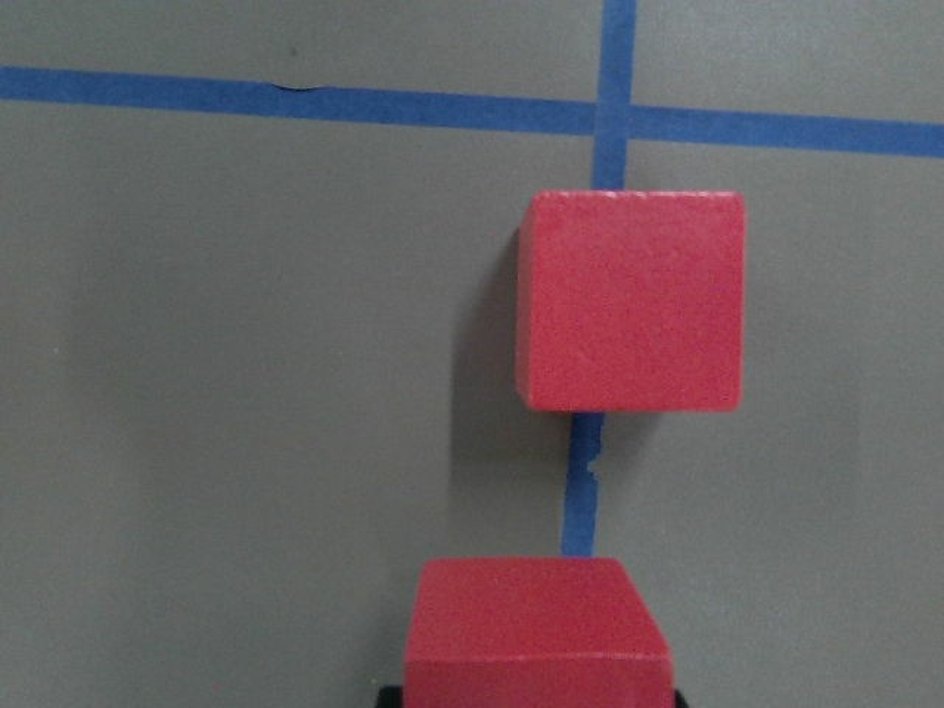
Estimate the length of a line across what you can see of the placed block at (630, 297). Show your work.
Physical span ≈ 5.1 cm
Endpoints: (629, 410), (632, 190)
Span in pixels = √((632 − 629)² + (410 − 190)²) = 220 px
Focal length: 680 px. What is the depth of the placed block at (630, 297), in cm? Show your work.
Distance from the camera = focal length × physical span / span in pixels = 680 × 5.1 / 220 = 15.8 cm
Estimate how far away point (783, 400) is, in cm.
20.5
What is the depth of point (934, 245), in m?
0.202
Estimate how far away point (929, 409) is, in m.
0.204
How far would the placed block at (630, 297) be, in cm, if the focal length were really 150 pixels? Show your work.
Distance from the camera = focal length × physical span / span in pixels = 150 × 5.1 / 220 = 3.5 cm
